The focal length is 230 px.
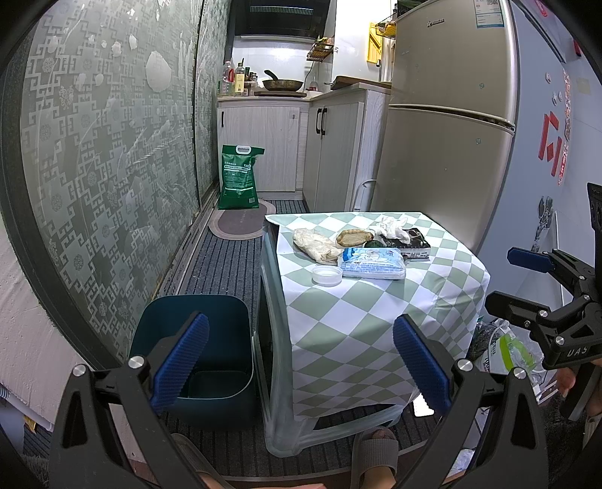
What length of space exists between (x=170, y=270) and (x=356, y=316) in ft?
2.364

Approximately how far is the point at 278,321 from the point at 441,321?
0.198 meters

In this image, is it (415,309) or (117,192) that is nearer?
(415,309)

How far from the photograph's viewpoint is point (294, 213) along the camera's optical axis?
1482 mm

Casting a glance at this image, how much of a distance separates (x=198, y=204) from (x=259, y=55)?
4.590ft

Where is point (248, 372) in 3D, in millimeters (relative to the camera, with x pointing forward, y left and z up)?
(559, 136, -339)

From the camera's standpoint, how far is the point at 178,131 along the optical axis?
719 millimetres

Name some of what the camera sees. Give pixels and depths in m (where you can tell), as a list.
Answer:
- blue-white tissue pack (374, 263): 0.236 m
- green-and-white checked cloth (361, 316): 0.212 m
- dark blue bin (199, 354)
- white lid (326, 274): 0.240 m
- fridge (444, 124): 0.327 m
- green sack (239, 177): 1.391 m

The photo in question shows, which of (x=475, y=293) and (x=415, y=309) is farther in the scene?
(x=475, y=293)

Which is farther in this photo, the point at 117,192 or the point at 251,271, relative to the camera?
the point at 251,271

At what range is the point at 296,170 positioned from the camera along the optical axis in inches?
60.40

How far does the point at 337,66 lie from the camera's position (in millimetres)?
1144

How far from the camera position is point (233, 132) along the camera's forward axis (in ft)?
4.332

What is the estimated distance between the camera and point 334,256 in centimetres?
27.3

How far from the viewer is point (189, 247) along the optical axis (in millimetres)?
930

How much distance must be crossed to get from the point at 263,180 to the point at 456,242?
1.402m

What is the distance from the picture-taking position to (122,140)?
0.381 metres

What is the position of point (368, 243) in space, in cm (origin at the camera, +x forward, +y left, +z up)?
(29.0, -9.1, 0.8)
